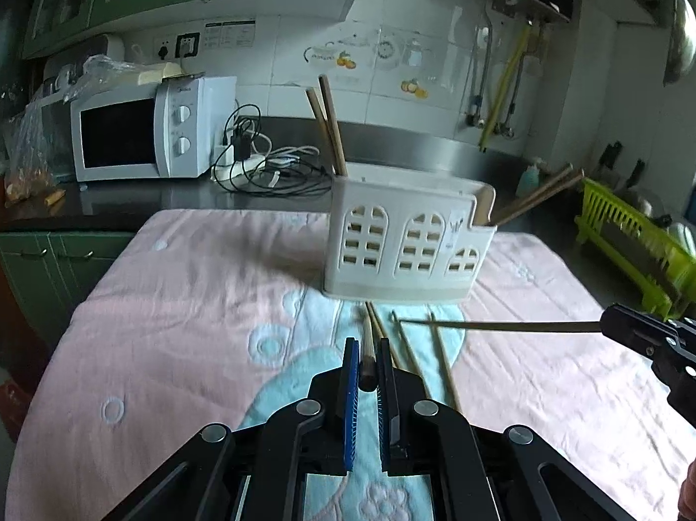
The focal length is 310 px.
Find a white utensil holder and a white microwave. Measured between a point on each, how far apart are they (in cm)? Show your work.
White utensil holder: pixel (409, 236), depth ≈ 32.1 cm
White microwave: pixel (151, 130), depth ≈ 53.0 cm
Difference in the image plane ≈ 62.3 cm
Depth difference = 53.0 - 32.1 = 20.9 cm
Total distance = √(difference in the image plane² + depth difference²) = √(62.3² + 20.9²) = 65.7 cm
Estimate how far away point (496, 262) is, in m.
0.499
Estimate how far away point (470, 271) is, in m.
0.366
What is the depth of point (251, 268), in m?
0.373
